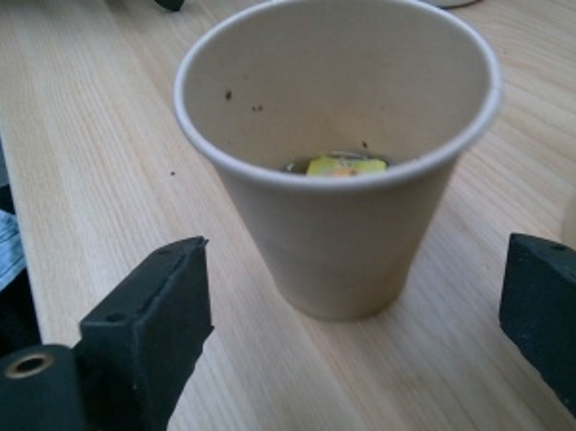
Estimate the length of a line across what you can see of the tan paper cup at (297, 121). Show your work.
Actual size ≈ 6.9 cm
Edges: (183, 60), (438, 196)
Apparent size = √((438 − 183)² + (196 − 60)²) = 289 px
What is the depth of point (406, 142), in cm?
13.6
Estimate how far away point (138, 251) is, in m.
0.167
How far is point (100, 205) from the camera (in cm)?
18.4
